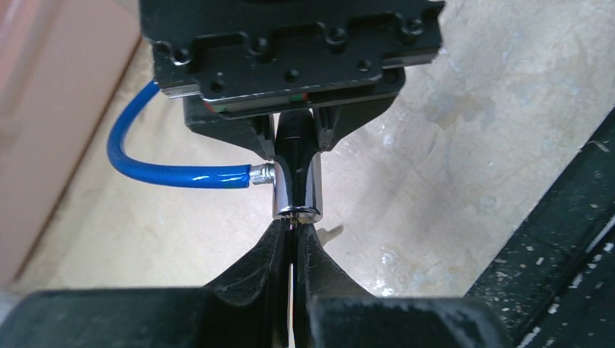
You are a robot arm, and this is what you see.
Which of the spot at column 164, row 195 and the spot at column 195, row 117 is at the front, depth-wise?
Out of the spot at column 164, row 195 and the spot at column 195, row 117, closest to the camera is the spot at column 195, row 117.
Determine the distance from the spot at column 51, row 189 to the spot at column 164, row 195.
Going straight from the spot at column 51, row 189 to the spot at column 164, row 195 covers 0.177 m.
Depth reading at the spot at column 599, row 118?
The depth at the spot at column 599, row 118 is 0.190 m.
